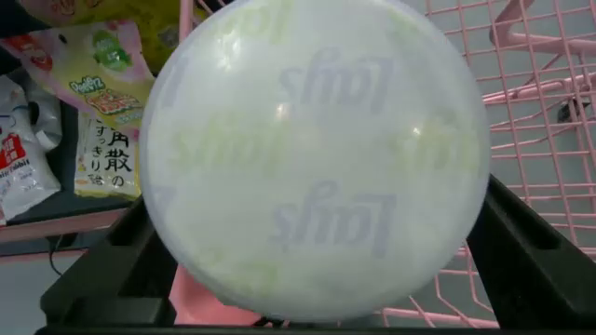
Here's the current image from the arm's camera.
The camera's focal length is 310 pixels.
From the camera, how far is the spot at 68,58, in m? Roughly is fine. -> 0.28m
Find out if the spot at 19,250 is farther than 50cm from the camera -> Yes
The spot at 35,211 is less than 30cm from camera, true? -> No
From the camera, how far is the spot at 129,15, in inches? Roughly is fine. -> 13in
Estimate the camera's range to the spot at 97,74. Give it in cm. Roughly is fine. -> 28cm
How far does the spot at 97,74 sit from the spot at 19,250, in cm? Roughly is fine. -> 121cm
